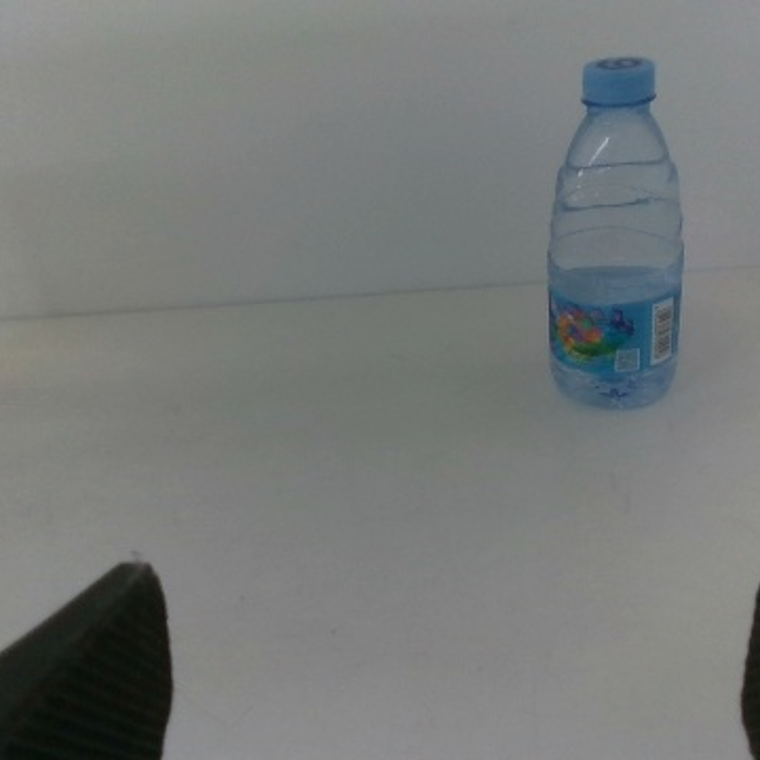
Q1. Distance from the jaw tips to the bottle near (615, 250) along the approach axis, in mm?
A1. 346mm in the pointing direction.

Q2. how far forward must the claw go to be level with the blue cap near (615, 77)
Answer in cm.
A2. Something like 34.9cm.

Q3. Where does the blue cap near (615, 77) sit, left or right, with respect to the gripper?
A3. I'd say right.

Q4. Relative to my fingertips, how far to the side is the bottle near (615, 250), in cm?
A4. Roughly 9.1cm to the right for the bottle near (615, 250).

